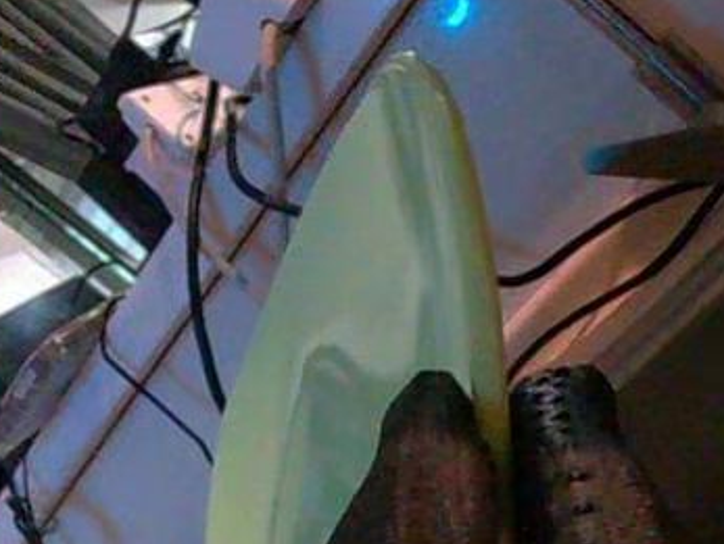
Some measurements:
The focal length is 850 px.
I'd like the distance from the camera to the point at (693, 376). Answer in a sentence.
The point at (693, 376) sits about 15.0 inches away.
Could you check which is nearer to the camera, the point at (641, 240) or the point at (270, 374)? Tell me briefly.
Looks like the point at (270, 374).
Which lies at the greater depth: the point at (293, 353) or the point at (505, 432)? Answer in a sentence.
That's the point at (293, 353).
How much farther off is the point at (566, 307) than the point at (447, 382)? Answer in a sentence.
I'd say 15.4 inches.
Let me check the distance from the point at (641, 240) to the point at (566, 307). Tell me briefly.
About 2.3 inches apart.
